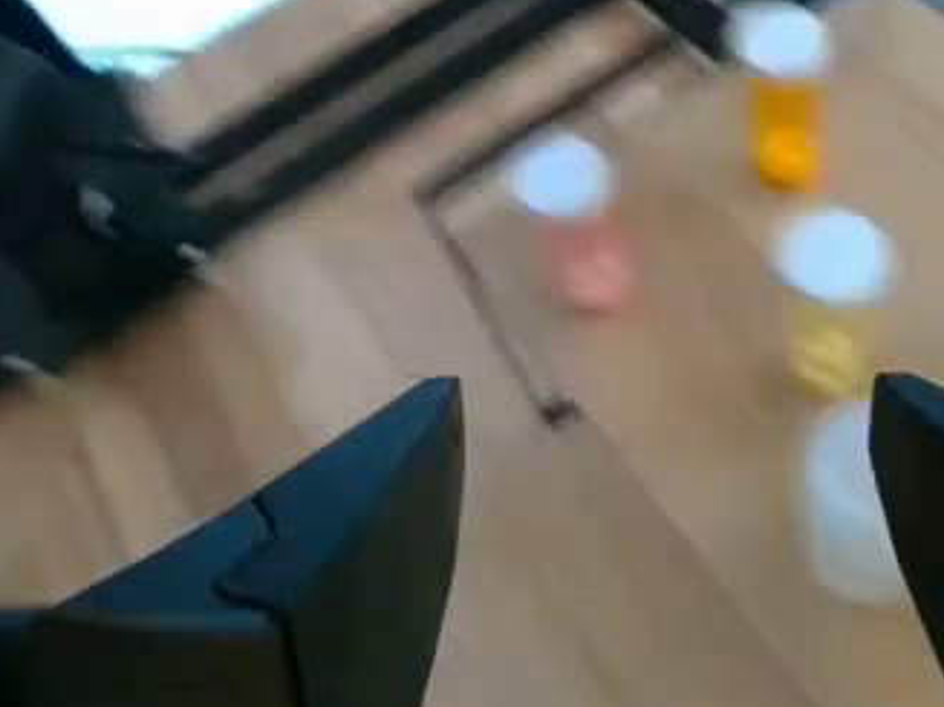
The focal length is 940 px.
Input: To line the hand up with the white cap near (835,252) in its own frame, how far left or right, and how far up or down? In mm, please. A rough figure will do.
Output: 48 millimeters to the right, 24 millimeters down
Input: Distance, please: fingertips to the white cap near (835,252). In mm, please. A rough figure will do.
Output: ~130 millimeters
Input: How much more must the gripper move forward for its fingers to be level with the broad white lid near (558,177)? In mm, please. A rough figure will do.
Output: ~153 millimeters
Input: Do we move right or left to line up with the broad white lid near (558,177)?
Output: Left
